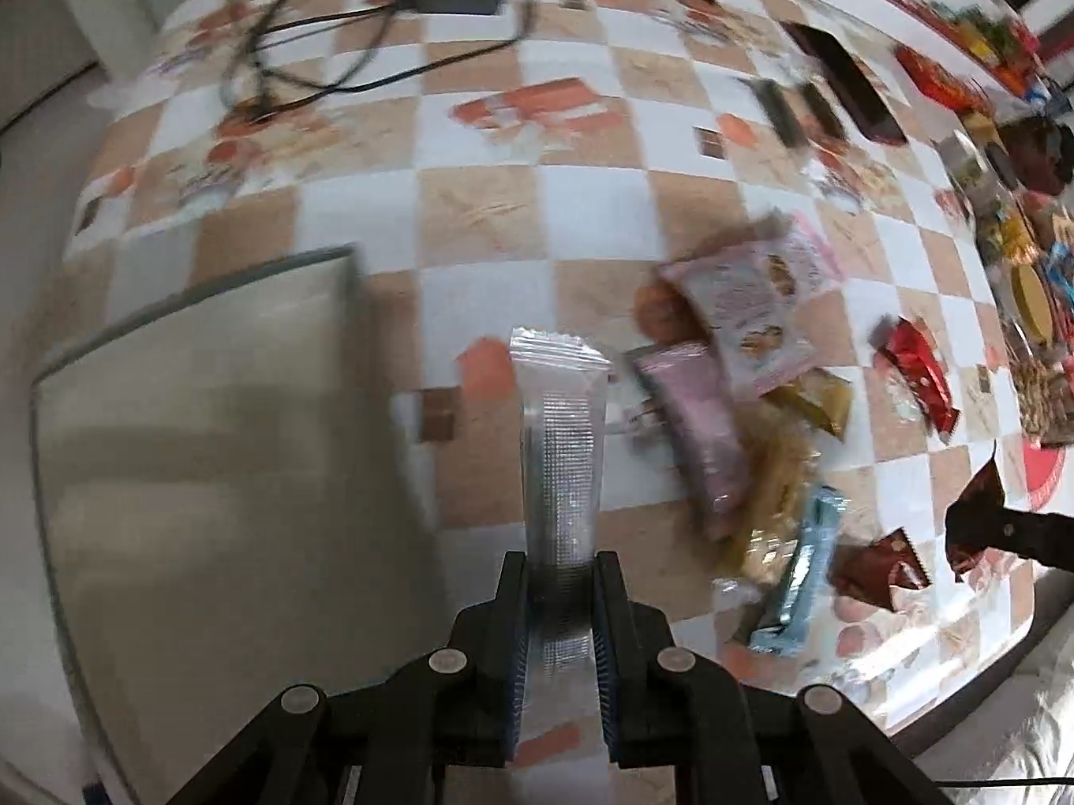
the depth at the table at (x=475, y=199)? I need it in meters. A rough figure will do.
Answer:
0.24 meters
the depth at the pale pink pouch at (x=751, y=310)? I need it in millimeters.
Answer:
237 millimeters
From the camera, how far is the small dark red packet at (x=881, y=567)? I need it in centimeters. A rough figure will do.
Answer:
24 centimeters
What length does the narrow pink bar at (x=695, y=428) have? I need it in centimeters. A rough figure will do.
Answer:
10 centimeters
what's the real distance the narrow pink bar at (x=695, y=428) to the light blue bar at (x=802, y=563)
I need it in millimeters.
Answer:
99 millimeters
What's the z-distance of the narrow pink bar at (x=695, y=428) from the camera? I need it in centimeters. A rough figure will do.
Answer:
24 centimeters
